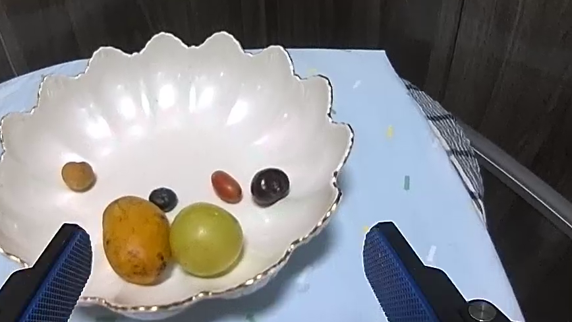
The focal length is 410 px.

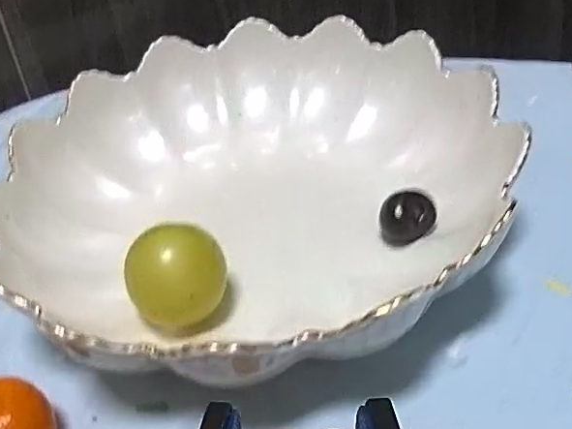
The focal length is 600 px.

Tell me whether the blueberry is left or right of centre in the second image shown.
right
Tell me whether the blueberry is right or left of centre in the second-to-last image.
left
